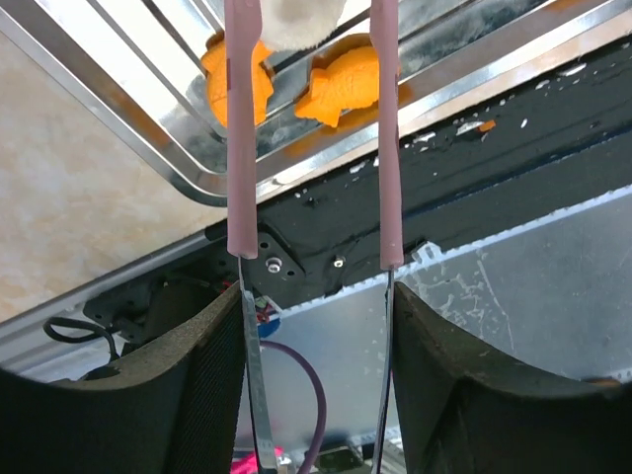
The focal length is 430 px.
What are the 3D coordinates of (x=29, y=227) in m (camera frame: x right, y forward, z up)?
(-0.216, 0.319, 0.007)

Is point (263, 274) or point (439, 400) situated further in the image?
point (263, 274)

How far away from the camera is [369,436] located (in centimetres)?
66.0

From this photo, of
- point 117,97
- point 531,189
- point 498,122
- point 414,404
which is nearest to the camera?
point 414,404

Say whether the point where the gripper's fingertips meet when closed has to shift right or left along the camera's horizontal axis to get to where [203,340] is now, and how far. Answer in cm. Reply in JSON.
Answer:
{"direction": "left", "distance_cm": 2.5}

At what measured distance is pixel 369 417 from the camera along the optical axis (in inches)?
23.75

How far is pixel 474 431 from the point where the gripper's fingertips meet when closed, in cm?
8.8

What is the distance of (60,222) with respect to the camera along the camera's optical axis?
1.041 feet

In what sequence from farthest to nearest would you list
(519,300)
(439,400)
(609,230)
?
(519,300), (609,230), (439,400)

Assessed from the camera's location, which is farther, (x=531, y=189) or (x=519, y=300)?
(x=519, y=300)

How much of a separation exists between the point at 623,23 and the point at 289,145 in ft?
0.664

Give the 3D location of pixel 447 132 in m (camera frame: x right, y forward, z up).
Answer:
(0.086, 0.279, 0.068)

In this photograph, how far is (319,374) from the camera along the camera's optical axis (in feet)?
1.656

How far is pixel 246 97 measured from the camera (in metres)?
0.126

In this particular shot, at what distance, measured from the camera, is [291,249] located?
351mm

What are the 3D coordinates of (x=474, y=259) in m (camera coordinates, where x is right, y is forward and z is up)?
(0.136, 0.366, -0.019)

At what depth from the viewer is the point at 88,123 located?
260 millimetres

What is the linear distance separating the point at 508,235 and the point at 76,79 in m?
0.321

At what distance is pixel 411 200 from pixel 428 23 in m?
0.128

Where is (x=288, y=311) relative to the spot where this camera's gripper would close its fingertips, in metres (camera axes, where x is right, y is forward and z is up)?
(-0.027, 0.259, -0.052)

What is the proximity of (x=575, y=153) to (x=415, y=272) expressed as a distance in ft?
0.499

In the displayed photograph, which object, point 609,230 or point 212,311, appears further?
point 609,230

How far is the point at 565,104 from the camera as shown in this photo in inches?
10.52

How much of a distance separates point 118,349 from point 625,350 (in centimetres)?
57.2

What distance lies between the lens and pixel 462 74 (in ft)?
0.790

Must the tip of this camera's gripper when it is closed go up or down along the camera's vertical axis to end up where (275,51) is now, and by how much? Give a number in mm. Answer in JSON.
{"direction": "up", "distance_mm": 121}

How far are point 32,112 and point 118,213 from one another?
8.7cm
